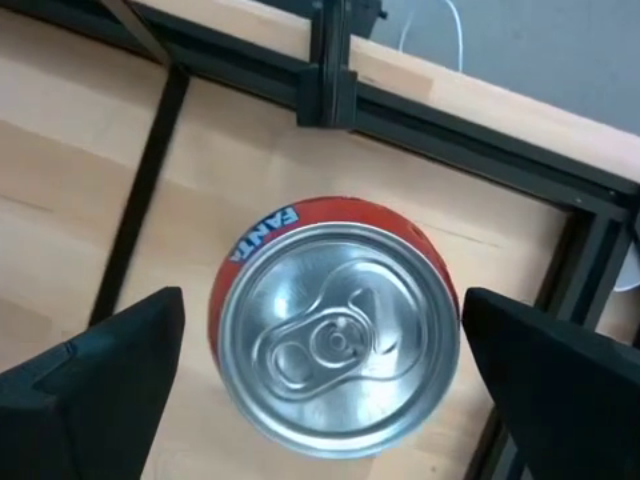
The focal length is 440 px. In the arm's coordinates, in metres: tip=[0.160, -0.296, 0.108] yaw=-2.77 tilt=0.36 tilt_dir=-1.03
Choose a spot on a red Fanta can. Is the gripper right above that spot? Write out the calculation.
Red Fanta can: pixel (335, 339)
Spot straight below the gripper: (335, 311)
Gap right in the image: about -0.001 m
Gap up in the image: about -0.005 m
Image right, in the arm's axes = (cos(yaw), sin(yaw)) = (cos(-2.77), sin(-2.77)) = (-0.932, -0.363)
Image up, in the arm's axes = (-sin(yaw), cos(yaw)) = (0.363, -0.932)
Move = gap right * image right + gap up * image up = -0.001 * (-0.932, -0.363) + (-0.005) * (0.363, -0.932) = (-0.001, 0.005) m
Target = tip + move = (0.160, -0.296) + (-0.001, 0.005) = (0.159, -0.291) m
Length of the move = sqrt((-0.001)^2 + 0.005^2) = 0.005 m
Lined up (within 0.02 m)? 0.005 < 0.02, so yes
